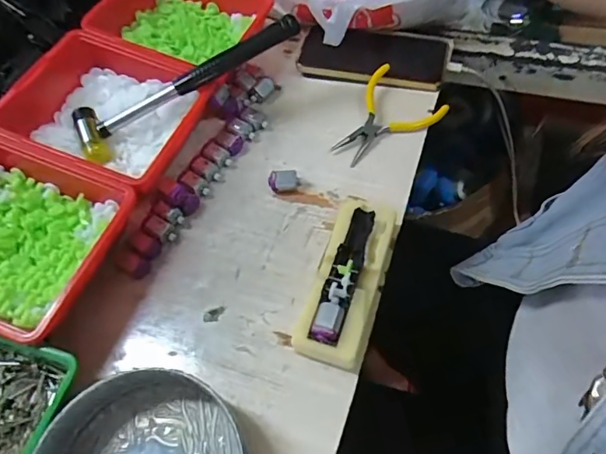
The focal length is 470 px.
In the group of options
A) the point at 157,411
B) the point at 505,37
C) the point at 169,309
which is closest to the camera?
the point at 157,411

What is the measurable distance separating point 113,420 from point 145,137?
0.257 metres

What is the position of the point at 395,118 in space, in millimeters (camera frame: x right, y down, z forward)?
(96, -112, 479)

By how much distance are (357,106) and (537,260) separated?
23.9cm

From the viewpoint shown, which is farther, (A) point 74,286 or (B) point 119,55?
(B) point 119,55

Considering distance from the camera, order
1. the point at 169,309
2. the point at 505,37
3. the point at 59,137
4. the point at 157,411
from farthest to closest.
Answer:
the point at 505,37 > the point at 59,137 > the point at 169,309 > the point at 157,411

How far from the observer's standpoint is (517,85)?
0.559 metres

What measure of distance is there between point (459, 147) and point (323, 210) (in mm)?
565

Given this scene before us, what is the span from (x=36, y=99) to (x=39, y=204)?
0.140 meters

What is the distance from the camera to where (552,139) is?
993 mm

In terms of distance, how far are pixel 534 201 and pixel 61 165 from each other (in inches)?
37.01

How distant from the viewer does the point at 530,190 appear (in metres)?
1.020

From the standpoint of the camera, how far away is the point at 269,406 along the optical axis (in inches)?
13.63

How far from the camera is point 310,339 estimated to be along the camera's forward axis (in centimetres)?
34.2

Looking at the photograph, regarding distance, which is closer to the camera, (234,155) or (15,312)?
(15,312)

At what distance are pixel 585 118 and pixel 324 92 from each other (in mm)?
732

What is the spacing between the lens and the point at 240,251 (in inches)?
16.45

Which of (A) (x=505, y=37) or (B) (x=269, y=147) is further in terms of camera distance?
(A) (x=505, y=37)

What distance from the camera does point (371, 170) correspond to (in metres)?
0.453

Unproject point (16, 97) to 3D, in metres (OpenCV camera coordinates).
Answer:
(-0.294, -0.133, 0.479)

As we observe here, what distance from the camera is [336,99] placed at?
19.84 inches

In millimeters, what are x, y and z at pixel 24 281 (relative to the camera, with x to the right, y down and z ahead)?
(-220, 43, 371)

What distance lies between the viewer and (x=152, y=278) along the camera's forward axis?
410 millimetres
